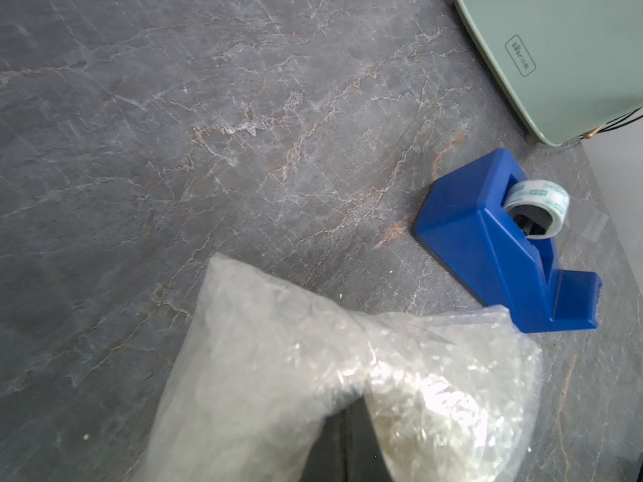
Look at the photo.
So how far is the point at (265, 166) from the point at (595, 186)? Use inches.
20.1in
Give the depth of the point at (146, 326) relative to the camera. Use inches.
5.4in
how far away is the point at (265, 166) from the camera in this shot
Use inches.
6.9in
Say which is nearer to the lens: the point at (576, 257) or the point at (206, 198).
the point at (206, 198)
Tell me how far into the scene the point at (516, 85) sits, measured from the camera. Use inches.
11.0in
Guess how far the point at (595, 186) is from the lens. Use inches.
15.3in
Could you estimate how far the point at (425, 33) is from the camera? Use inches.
10.7in
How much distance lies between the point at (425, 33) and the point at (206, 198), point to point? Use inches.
10.7in
